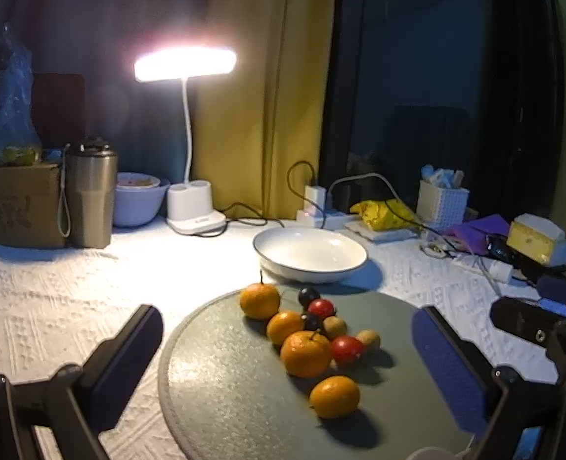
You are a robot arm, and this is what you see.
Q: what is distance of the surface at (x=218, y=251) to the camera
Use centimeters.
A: 48.3 centimeters
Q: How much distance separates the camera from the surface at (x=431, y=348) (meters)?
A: 0.092 meters
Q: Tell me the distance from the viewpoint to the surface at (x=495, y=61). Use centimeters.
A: 82.9 centimeters
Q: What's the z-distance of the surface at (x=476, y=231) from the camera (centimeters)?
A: 57.2 centimeters
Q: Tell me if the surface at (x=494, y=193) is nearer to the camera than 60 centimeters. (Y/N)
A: N
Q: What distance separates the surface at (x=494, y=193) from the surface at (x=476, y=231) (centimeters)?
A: 66.5 centimeters
